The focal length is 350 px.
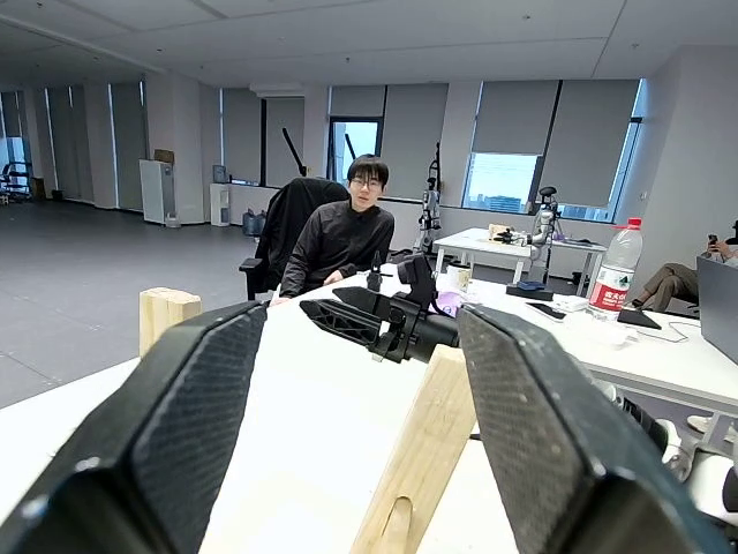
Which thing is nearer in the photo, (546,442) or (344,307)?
(546,442)

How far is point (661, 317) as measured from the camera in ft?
3.671

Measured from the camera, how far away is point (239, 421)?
84 mm

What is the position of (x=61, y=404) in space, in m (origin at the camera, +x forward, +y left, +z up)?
(0.469, 0.414, -0.147)

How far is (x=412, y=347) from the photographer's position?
1.054 feet

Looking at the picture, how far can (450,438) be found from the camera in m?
0.171

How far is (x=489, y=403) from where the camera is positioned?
0.079 meters

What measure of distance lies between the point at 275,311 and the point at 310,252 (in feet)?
2.286

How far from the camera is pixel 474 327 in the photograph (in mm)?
87

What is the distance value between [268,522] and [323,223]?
128.8cm

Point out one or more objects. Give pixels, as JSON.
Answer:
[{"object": "wooden leg", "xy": [428, 451]}]

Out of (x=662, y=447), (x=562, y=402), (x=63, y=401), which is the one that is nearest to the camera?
(x=562, y=402)

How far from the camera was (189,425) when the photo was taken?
6.1cm

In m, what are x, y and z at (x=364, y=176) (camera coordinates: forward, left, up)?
(1.364, 0.016, 0.467)

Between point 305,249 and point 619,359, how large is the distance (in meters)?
1.180

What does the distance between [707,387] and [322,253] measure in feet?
4.208

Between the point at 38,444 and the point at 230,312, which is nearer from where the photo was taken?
the point at 230,312

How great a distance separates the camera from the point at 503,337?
0.071 m
